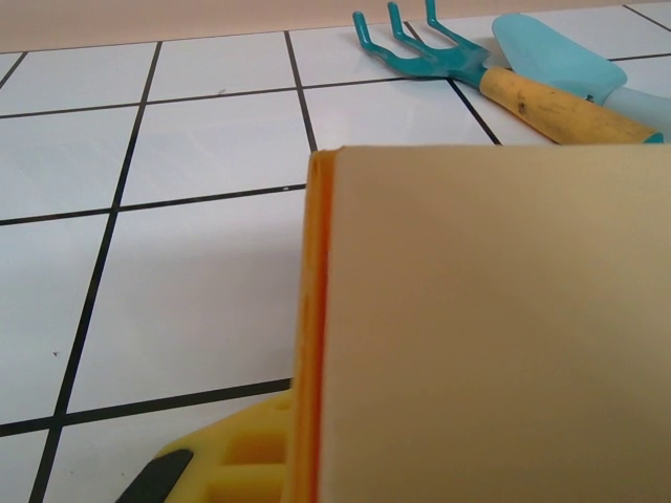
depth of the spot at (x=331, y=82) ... 27 centimetres
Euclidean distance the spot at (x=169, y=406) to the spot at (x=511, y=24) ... 31 centimetres
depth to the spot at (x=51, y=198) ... 20 centimetres
